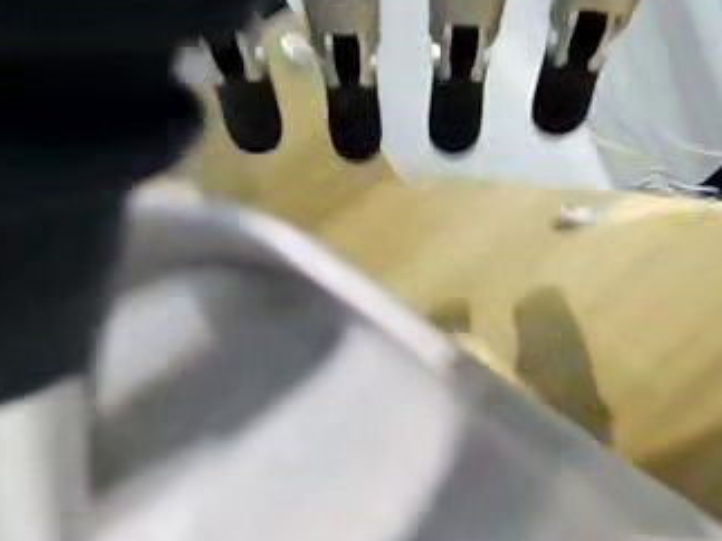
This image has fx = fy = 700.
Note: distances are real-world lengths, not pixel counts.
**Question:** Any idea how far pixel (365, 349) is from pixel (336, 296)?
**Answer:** 2.2 cm

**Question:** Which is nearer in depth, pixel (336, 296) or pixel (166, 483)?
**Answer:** Pixel (166, 483)

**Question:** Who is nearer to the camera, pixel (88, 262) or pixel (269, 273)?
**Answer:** Pixel (88, 262)

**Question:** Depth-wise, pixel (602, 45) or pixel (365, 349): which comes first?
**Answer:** Pixel (602, 45)

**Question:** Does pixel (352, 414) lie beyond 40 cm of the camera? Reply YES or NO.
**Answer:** NO

